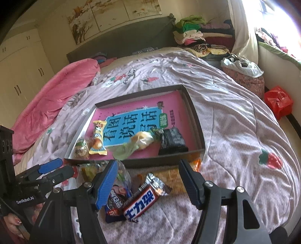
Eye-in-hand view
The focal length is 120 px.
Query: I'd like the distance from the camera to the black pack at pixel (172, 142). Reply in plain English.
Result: It's roughly 18.7cm from the lens.
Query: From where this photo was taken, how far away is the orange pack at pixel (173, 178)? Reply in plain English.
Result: 15.3cm or so.
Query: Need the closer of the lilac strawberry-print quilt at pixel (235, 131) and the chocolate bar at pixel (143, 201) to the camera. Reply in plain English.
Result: The chocolate bar, by the look of it.
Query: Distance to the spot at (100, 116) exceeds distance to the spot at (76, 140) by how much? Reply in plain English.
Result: 7.8cm behind.
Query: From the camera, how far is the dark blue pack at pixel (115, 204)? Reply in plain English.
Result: 14.9cm from the camera.
